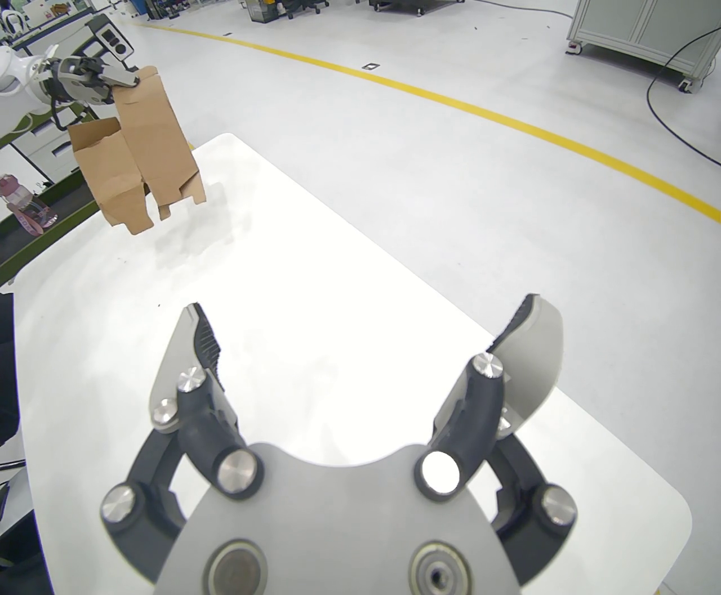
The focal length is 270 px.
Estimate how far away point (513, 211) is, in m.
1.204
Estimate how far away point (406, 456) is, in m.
0.061
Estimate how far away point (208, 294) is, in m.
0.416
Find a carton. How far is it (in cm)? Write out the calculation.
Pixel: (141, 149)
Edge pixels: (83, 176), (182, 132)
Span in the image = sqrt((182 - 83)^2 + (176 - 132)^2) = 108 px
Real span: about 15.3 cm
Depth = focal length * real span / span in the image = 270 * 15.3 / 108 = 38.2 cm
